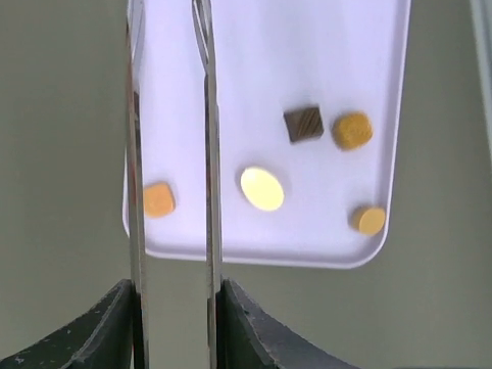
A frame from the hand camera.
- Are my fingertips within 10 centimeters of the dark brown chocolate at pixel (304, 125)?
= No.
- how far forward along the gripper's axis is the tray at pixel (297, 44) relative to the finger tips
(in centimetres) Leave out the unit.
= 25.0
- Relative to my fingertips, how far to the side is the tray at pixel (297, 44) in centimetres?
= 9.6 right
